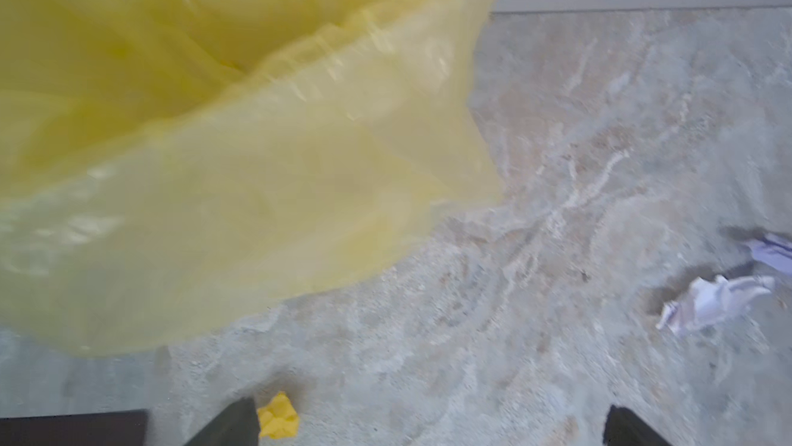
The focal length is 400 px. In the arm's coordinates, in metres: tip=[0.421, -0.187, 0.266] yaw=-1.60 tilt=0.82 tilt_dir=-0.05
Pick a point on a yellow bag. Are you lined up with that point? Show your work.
Yellow bag: at (184, 1)
Going straight down, the gripper lands at: (416, 372)
Offset right in the picture ~ -0.160 m
Offset up in the picture ~ 0.223 m
Picture right, in the arm's axes = (cos(yaw), sin(yaw)) = (cos(-1.60), sin(-1.60)) = (-0.029, -1.000)
Picture up, in the arm's axes = (-sin(yaw), cos(yaw)) = (1.000, -0.029)
Move = offset right * picture right + offset up * picture up = -0.160 * (-0.029, -1.000) + 0.223 * (1.000, -0.029) = (0.228, 0.154) m
New position = tip + move = (0.421, -0.187) + (0.228, 0.154) = (0.649, -0.033) m
Distance to move = sqrt(0.228**2 + 0.154**2) = 0.275 m
Lined up (within 0.02 m)? 0.275 >= 0.02, so no
